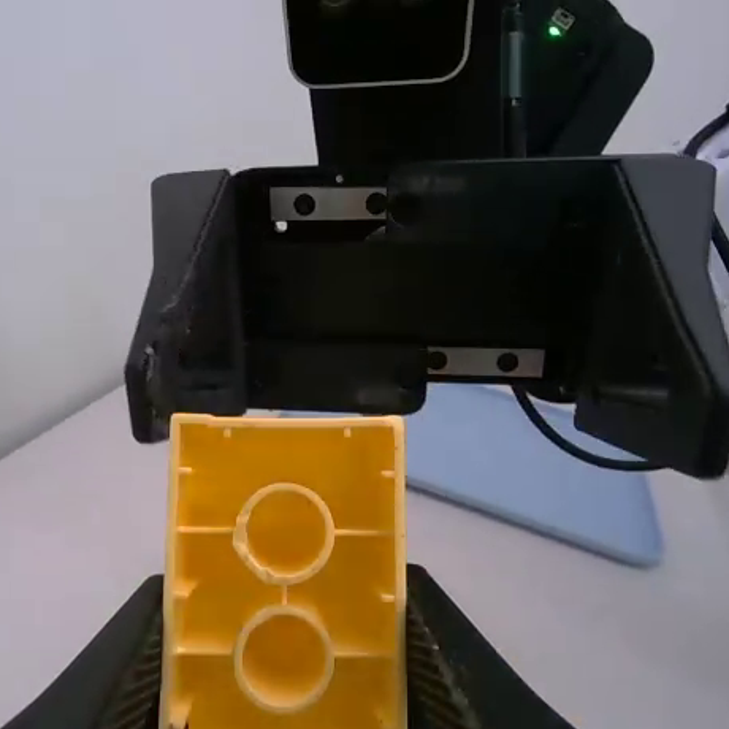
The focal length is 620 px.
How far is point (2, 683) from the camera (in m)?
0.355
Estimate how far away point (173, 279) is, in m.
0.120
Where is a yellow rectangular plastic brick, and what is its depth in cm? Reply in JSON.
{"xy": [284, 647], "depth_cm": 8.0}
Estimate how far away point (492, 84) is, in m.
0.154
